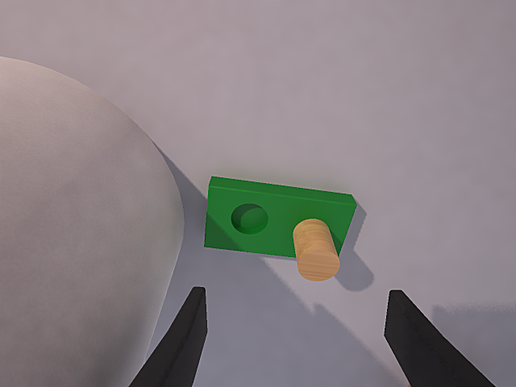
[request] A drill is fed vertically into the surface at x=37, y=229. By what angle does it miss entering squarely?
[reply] 90 degrees.
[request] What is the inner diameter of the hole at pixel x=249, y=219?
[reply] 0.018 m.
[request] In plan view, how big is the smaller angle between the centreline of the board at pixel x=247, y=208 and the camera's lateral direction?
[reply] 8 degrees.
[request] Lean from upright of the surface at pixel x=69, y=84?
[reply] 1 degree.
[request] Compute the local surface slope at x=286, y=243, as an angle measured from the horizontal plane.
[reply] 0 degrees.
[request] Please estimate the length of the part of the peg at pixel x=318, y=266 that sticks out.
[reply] 0.023 m.
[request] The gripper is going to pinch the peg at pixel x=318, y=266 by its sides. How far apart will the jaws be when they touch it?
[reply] 0.018 m.
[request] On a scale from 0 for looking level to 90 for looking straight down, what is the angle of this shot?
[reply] 61 degrees.
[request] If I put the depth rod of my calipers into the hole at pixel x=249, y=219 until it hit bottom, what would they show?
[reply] 0.005 m.
